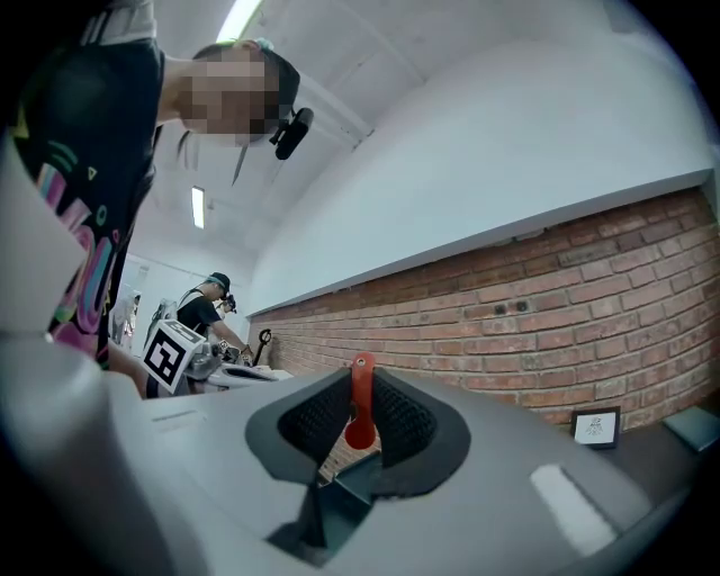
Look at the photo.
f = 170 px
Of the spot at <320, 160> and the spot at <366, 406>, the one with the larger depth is the spot at <320, 160>.
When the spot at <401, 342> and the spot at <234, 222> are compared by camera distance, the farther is the spot at <234, 222>.
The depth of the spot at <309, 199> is 1.77 m.
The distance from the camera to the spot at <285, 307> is 1.81 m.
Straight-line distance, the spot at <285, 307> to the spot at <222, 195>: 2.15 m.
